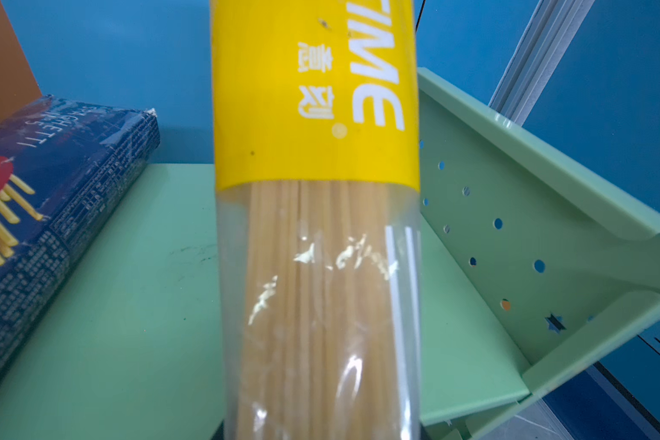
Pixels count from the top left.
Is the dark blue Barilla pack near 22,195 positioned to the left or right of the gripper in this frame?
left
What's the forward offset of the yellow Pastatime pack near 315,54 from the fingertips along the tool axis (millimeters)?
~25 mm
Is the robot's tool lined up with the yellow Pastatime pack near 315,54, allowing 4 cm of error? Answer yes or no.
no
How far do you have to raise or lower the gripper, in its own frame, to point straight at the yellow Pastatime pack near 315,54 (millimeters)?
92 mm up
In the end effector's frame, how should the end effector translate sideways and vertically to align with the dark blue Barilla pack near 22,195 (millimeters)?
133 mm to the left, 43 mm up
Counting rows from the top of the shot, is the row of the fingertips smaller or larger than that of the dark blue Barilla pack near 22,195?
larger
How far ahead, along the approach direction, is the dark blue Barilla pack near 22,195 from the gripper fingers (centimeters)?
~6.2 cm
